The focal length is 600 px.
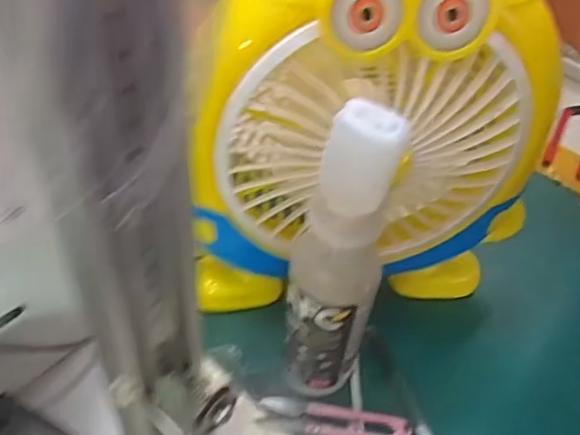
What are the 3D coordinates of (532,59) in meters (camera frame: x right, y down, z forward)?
(0.139, -0.091, 0.353)

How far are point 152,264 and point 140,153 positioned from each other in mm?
49

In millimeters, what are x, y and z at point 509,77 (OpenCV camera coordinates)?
(124, -79, 346)

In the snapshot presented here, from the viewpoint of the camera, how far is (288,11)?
311 mm

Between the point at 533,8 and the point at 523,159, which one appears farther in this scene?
the point at 523,159

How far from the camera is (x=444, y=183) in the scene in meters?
0.392

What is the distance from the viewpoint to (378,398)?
0.433 meters

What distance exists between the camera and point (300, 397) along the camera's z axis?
42.2cm

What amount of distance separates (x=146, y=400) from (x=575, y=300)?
14.41 inches

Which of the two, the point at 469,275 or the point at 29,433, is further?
the point at 469,275

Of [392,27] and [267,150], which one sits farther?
[267,150]

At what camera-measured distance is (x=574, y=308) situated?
1.583ft

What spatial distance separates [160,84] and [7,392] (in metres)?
0.313

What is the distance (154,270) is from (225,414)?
9.8 cm

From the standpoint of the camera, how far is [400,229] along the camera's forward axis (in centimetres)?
42.1

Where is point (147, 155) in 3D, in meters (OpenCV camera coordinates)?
(-0.039, -0.017, 0.162)

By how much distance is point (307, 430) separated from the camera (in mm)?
402

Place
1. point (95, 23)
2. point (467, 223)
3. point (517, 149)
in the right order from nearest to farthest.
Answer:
point (95, 23), point (517, 149), point (467, 223)

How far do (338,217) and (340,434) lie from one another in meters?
0.175

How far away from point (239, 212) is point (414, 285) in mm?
175

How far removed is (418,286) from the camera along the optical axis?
48.9cm

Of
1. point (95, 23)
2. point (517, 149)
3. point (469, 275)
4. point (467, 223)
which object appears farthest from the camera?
point (469, 275)

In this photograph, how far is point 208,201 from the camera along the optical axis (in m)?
0.378
